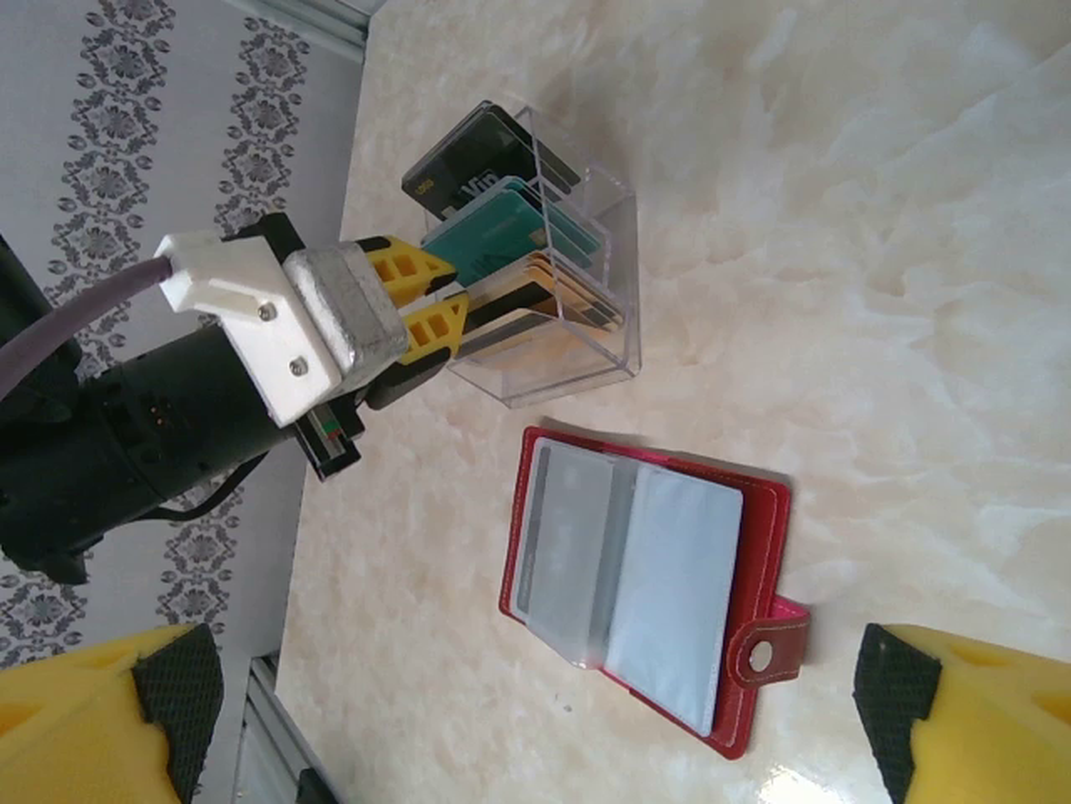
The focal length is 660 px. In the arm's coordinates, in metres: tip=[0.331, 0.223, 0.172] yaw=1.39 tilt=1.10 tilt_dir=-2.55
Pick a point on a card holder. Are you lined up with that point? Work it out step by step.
Card holder: at (763, 510)
Where the gripper would land if it went straight down: (990, 612)
Error right in the picture ≈ -0.067 m
Error up in the picture ≈ 0.034 m
Picture right, in the arm's axes = (cos(yaw), sin(yaw)) = (cos(1.39), sin(1.39)) = (0.180, 0.984)
Picture up, in the arm's axes = (-sin(yaw), cos(yaw)) = (-0.984, 0.180)
Move = error right · picture right + error up · picture up = -0.067 · (0.180, 0.984) + 0.034 · (-0.984, 0.180) = (-0.046, -0.060) m
New position = tip + move = (0.331, 0.223) + (-0.046, -0.060) = (0.285, 0.163) m
Length of the move = √((-0.046)² + (-0.060)²) = 0.076 m
Lined up (within 0.02 m)? 0.076 ≥ 0.02, so no
